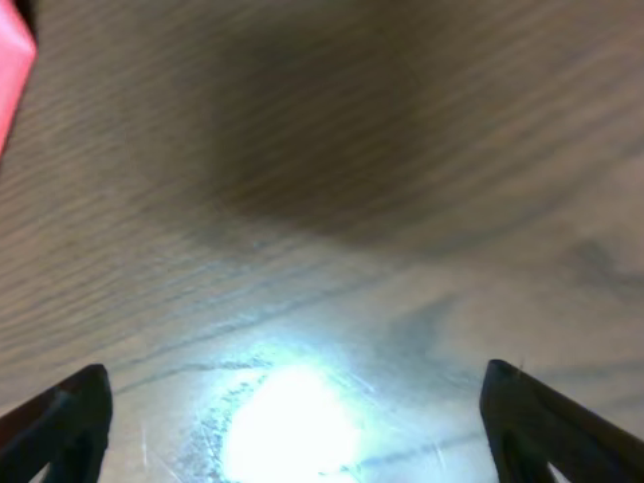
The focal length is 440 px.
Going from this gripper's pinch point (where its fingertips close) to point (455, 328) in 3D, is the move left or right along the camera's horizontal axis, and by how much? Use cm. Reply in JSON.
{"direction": "right", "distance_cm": 5.7}

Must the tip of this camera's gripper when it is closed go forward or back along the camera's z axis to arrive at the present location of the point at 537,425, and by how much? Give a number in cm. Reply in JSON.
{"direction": "back", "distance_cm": 1.7}

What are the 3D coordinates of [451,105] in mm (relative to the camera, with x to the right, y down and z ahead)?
(47, -50, 163)

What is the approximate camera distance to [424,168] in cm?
16.5

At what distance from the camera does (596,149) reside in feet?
0.54

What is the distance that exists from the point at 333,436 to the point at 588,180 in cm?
13.6

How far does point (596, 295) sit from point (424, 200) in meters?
0.07

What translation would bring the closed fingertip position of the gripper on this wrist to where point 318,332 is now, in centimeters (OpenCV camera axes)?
(0.5, 0.1, 7.6)

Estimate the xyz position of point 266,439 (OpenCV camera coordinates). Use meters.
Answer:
(-0.023, 0.080, 0.174)

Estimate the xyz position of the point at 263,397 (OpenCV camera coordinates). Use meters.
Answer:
(-0.024, 0.062, 0.173)

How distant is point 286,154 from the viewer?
0.17 m

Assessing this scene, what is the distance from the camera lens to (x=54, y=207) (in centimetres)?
16.8

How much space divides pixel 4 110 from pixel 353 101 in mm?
139

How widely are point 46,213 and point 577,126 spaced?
0.21 metres

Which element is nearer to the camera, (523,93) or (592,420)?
(592,420)

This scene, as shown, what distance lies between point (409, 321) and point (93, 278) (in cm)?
12.7

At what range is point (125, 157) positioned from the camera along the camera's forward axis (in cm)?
16.6

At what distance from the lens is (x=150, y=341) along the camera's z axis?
0.563ft

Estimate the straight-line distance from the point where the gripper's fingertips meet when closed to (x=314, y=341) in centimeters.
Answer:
7.6

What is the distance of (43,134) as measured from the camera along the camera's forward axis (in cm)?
16.6

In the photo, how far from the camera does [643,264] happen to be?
167mm

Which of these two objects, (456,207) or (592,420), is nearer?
(592,420)

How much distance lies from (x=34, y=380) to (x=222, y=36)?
0.16 meters

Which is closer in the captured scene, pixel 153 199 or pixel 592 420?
pixel 592 420

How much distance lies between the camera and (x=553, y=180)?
0.17 meters
